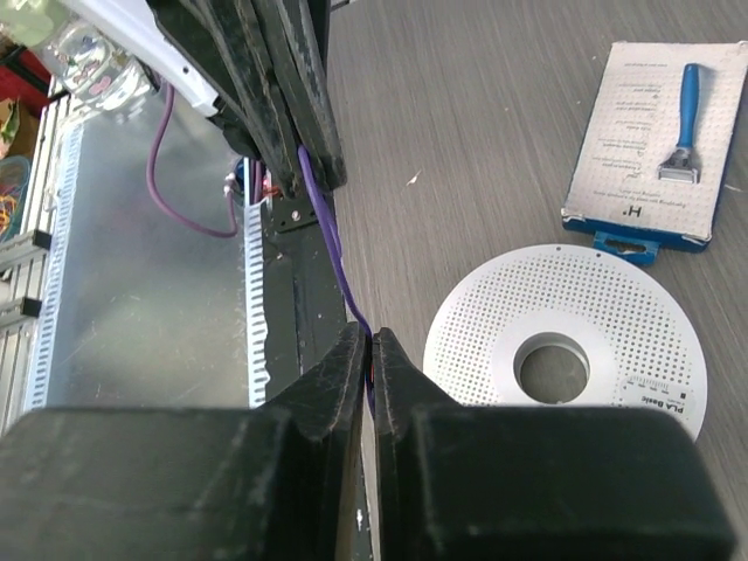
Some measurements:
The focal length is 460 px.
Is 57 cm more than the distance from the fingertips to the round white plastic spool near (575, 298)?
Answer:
yes
